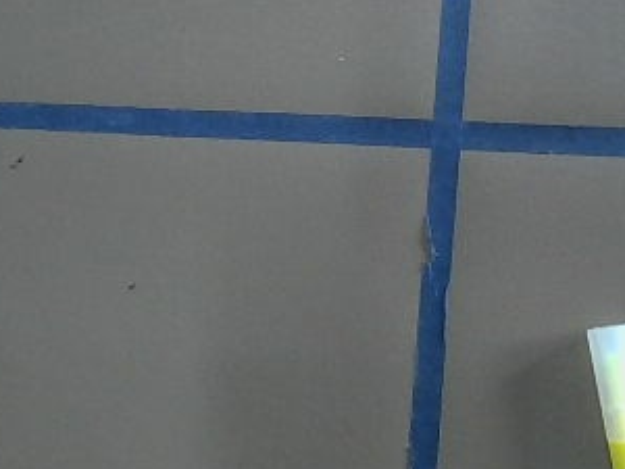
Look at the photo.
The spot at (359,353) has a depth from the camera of 33.1 cm.
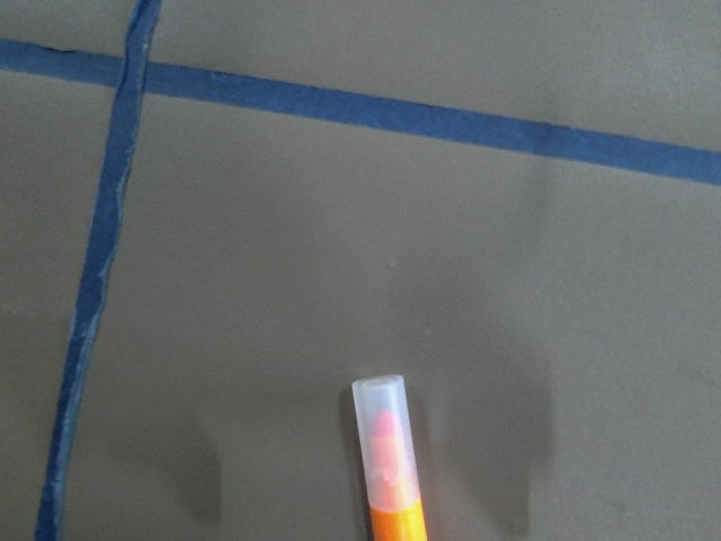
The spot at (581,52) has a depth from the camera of 16.4 cm.
